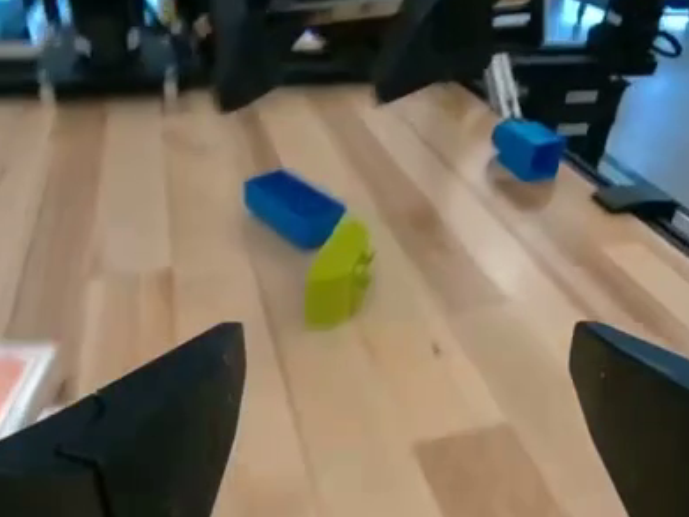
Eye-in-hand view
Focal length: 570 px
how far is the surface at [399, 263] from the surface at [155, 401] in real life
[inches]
10.8

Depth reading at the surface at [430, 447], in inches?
9.3

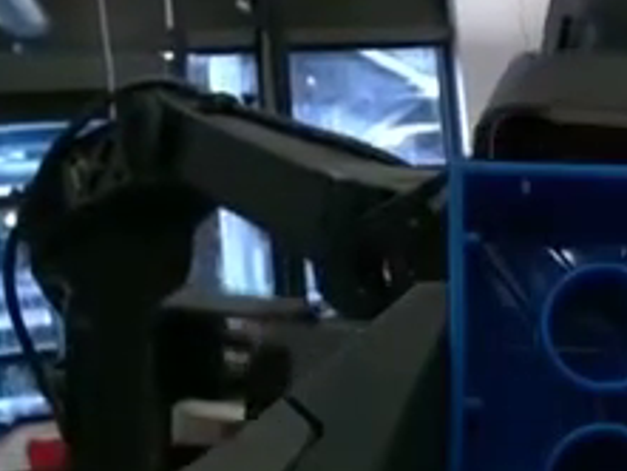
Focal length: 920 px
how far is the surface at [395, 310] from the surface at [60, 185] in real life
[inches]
16.1

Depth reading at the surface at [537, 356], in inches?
3.5

